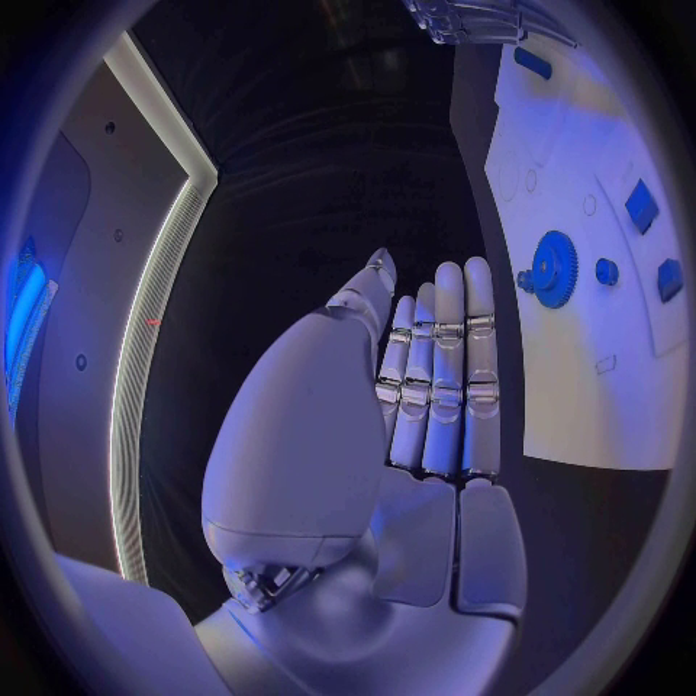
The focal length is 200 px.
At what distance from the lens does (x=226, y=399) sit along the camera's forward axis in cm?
78.7

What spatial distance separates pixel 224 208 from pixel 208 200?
0.380 metres

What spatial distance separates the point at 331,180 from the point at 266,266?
49.9 cm

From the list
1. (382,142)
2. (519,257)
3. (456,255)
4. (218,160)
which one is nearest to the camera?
(519,257)

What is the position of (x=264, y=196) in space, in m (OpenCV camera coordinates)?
(-0.532, -0.748, 1.019)

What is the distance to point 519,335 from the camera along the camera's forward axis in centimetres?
20.7

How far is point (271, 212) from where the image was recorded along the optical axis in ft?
3.156

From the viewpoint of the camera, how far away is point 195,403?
0.828 m

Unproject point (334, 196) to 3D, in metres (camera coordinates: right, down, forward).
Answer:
(-0.084, -0.602, 0.874)

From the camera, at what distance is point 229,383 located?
2.625 feet

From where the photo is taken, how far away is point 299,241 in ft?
2.819

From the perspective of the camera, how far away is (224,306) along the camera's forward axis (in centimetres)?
90.0

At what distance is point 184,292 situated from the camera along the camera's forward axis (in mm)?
1037

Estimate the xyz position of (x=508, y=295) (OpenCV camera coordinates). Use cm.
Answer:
(23.1, -6.3, 23.4)

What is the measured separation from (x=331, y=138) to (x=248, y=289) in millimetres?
937

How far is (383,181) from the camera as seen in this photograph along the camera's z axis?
829 mm

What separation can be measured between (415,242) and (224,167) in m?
1.814

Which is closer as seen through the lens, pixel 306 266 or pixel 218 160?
pixel 306 266

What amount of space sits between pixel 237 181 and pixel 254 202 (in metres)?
0.414

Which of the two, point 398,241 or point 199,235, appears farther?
point 199,235

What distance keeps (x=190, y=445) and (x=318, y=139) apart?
1640 mm

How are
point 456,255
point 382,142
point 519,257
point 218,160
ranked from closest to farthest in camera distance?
point 519,257
point 456,255
point 382,142
point 218,160

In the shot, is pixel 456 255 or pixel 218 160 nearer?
pixel 456 255
